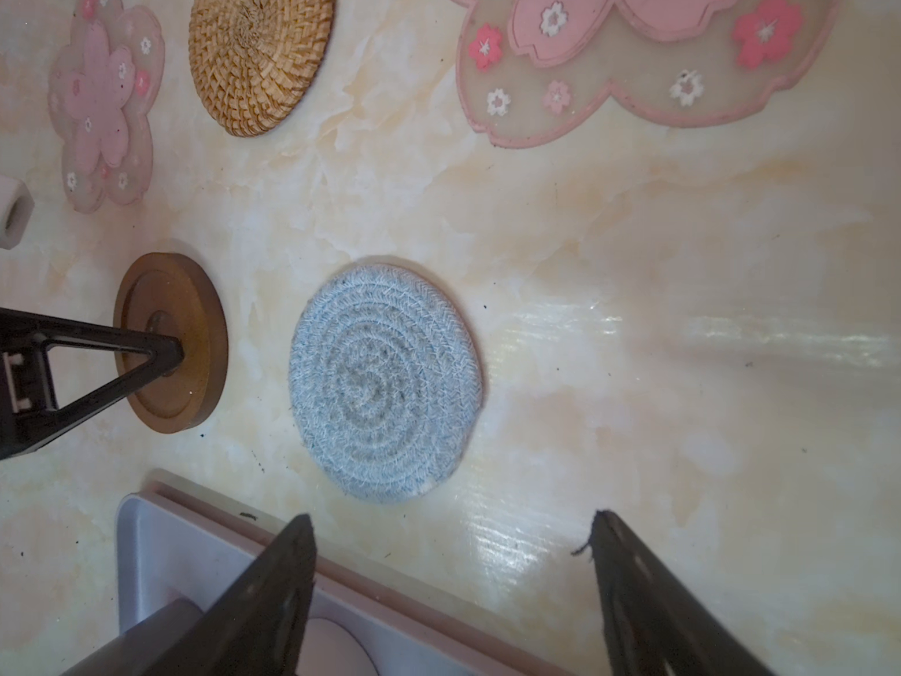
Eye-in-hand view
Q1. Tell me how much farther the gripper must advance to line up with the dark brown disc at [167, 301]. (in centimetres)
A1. about 16.3 cm

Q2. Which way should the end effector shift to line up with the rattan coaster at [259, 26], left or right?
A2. left

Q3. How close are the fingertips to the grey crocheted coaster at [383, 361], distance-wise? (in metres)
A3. about 0.095 m

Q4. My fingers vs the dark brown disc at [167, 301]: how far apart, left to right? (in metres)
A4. left by 0.178 m

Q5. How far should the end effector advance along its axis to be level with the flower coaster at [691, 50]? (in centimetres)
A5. about 8.6 cm

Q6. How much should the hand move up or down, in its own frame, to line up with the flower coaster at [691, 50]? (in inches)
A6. up by 4.0 in

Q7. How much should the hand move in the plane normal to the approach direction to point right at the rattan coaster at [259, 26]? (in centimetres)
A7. left by 9.8 cm, then up by 12.2 cm

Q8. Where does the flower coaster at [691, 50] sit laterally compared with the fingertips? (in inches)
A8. right by 3.1 in

